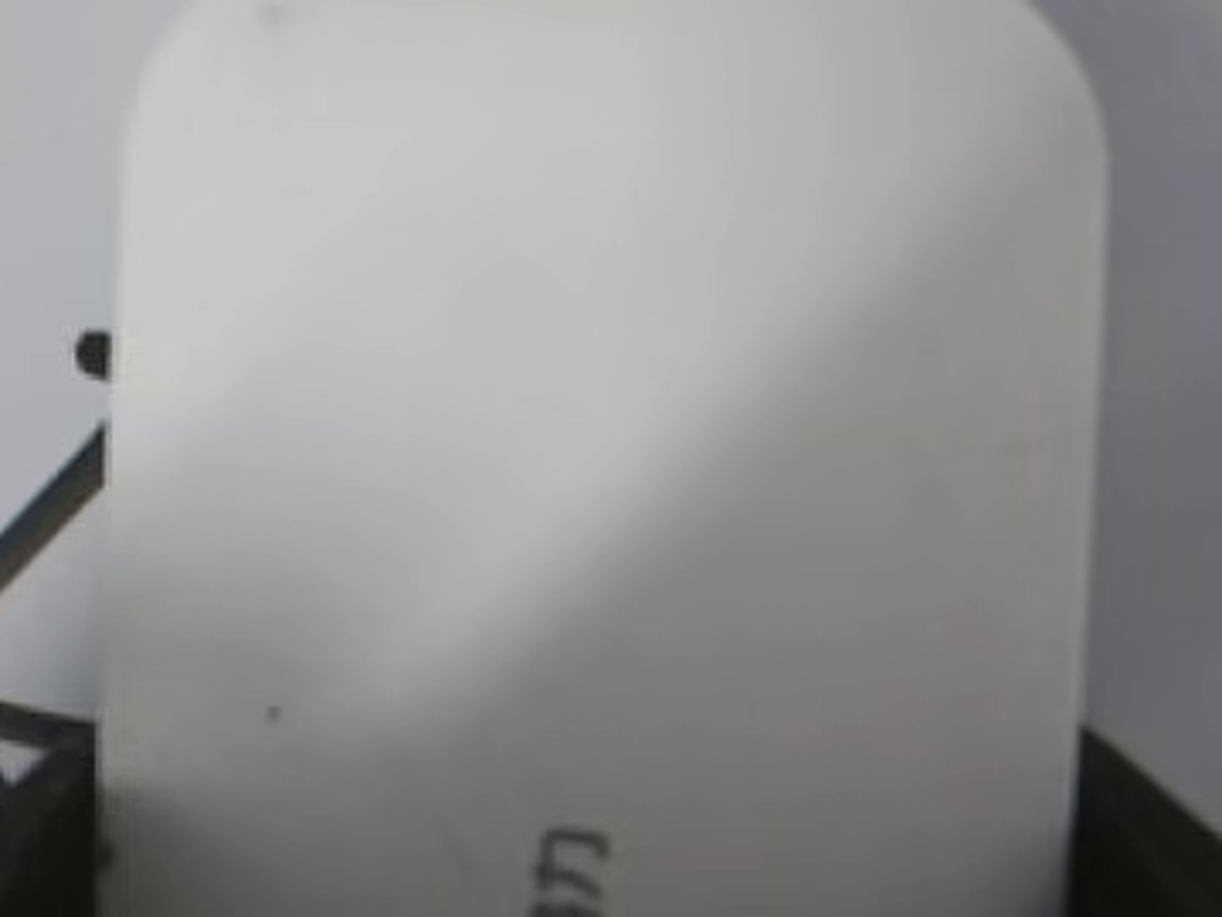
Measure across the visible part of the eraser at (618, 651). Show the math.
Real span ≈ 5.9 cm
Endpoints: (107, 639), (1080, 662)
Span in the image = √((1080 − 107)² + (662 − 639)²) = 973 px
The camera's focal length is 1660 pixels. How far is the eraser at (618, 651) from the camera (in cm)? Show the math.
Distance from the camera = focal length × real span / span in the image = 1660 × 5.9 / 973 = 10.1 cm
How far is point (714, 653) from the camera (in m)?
0.100
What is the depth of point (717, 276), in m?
0.100
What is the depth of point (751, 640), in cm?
10.0
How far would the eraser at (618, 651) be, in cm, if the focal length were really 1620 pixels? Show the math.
Distance from the camera = focal length × real span / span in the image = 1620 × 5.9 / 973 = 9.8 cm
